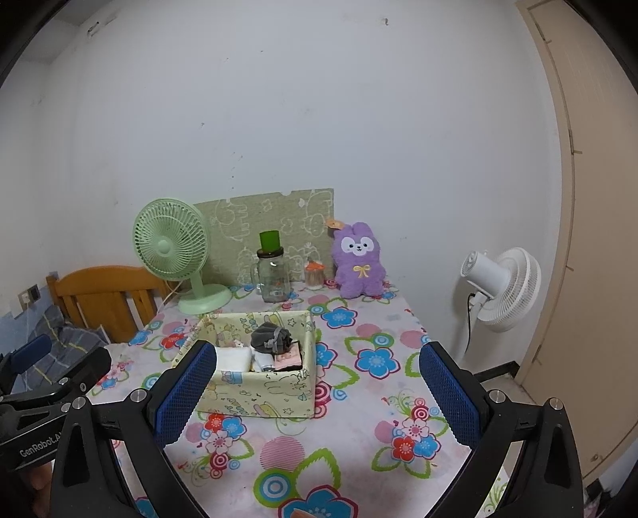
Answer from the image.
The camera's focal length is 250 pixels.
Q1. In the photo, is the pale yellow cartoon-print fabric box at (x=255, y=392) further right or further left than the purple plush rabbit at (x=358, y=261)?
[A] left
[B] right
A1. A

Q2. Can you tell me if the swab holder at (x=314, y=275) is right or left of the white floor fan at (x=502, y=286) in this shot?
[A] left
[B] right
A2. A

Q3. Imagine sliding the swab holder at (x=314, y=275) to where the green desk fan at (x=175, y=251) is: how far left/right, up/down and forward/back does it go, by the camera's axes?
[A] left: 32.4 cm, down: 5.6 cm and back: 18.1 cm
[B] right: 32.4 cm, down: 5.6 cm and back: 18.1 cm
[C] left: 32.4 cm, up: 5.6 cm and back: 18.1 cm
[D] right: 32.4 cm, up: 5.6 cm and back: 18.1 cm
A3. C

